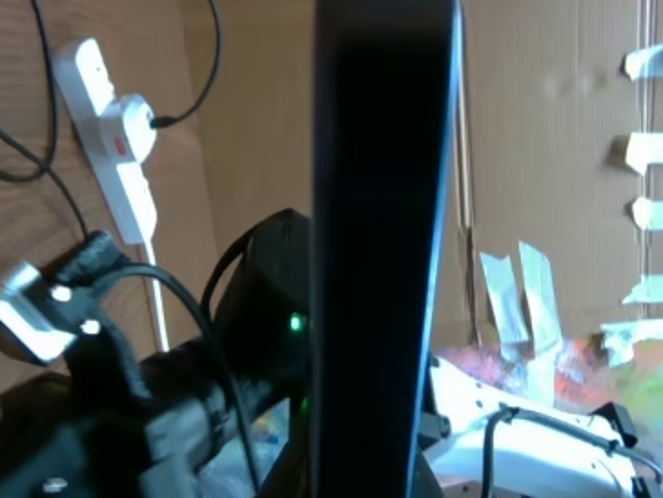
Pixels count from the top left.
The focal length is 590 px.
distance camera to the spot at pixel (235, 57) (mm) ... 970
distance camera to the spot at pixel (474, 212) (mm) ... 1020
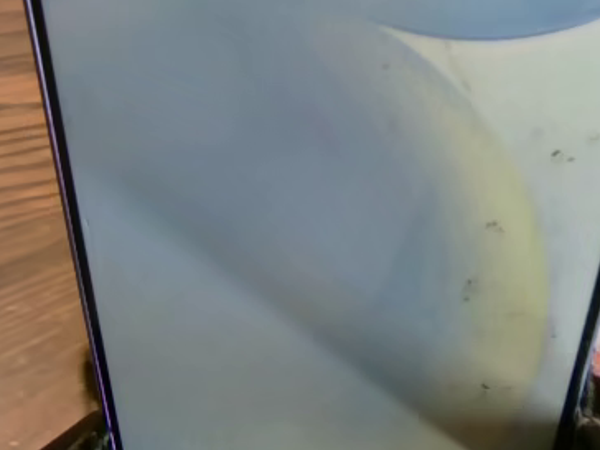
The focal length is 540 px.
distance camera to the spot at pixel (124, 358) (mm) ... 81
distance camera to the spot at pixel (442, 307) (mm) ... 77
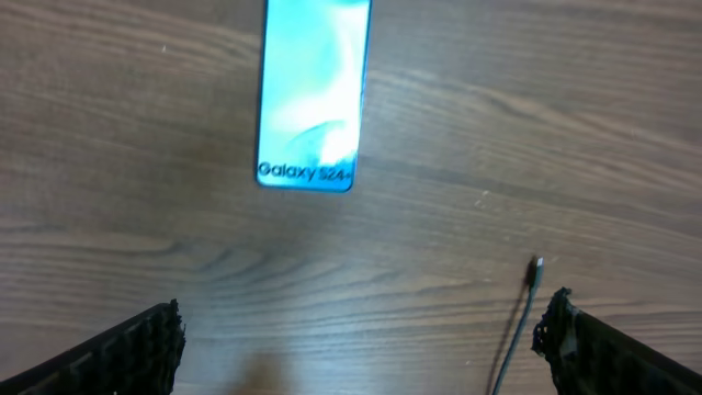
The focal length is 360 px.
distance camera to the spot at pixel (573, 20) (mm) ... 287
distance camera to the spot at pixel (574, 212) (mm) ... 321
